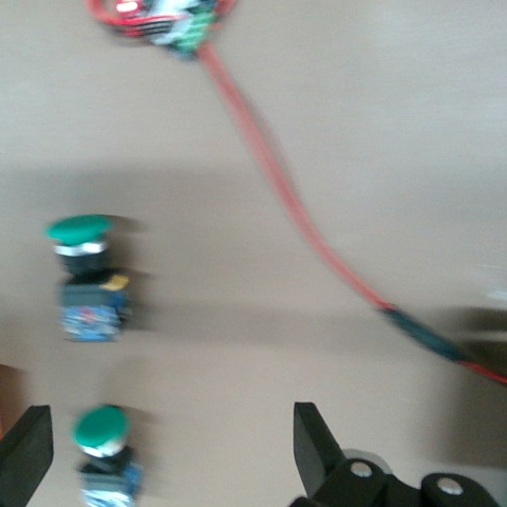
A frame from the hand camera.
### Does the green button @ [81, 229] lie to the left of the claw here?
yes

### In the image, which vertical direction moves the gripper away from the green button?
down

